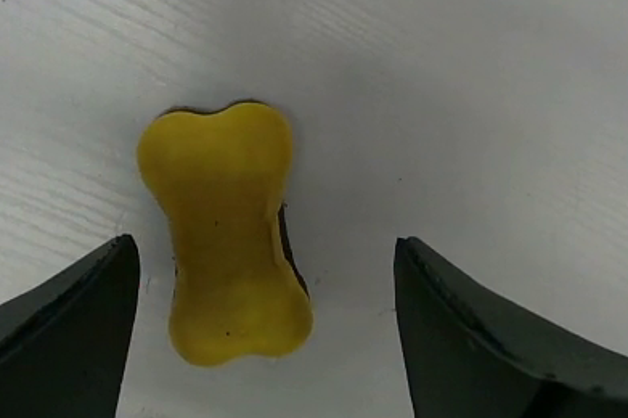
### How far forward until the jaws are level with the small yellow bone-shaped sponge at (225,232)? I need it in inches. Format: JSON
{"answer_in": 0.5}

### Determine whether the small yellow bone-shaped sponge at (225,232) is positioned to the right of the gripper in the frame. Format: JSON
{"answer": false}

